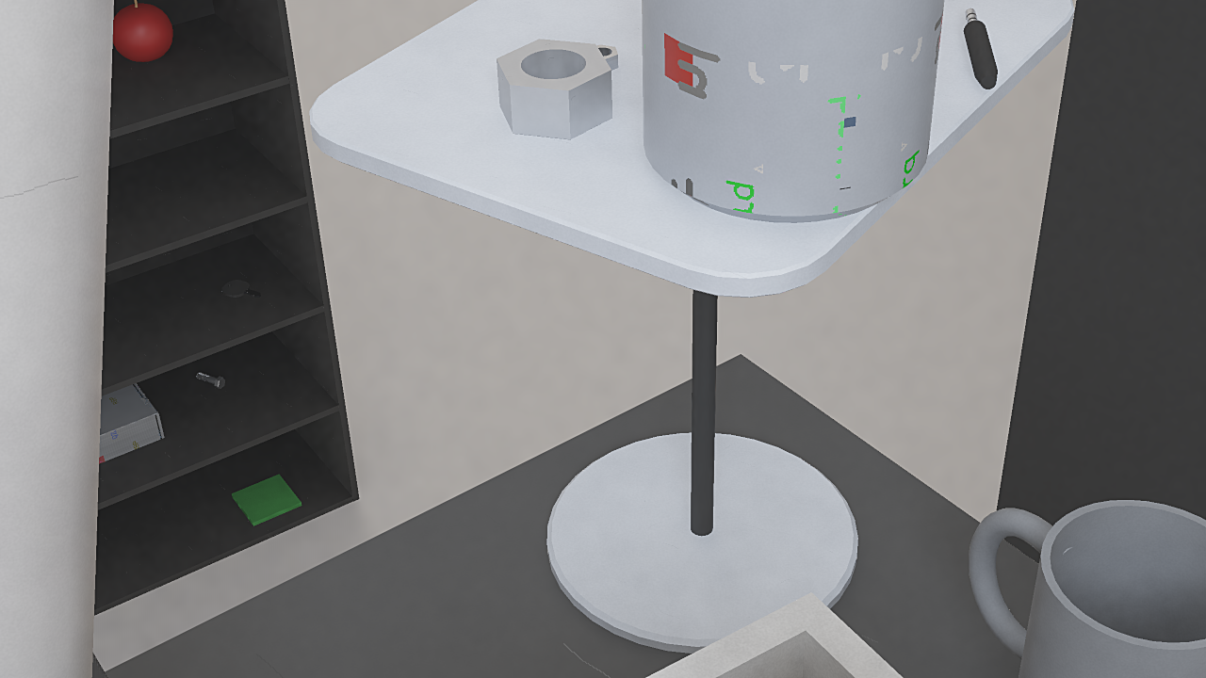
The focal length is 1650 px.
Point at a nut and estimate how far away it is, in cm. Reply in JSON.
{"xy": [555, 88], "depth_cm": 49.7}
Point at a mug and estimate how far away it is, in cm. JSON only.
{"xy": [1111, 582], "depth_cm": 58.5}
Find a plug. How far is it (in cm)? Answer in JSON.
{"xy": [980, 51], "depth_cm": 53.2}
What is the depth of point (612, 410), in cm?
208.5
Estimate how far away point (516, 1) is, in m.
0.588
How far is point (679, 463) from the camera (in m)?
0.715
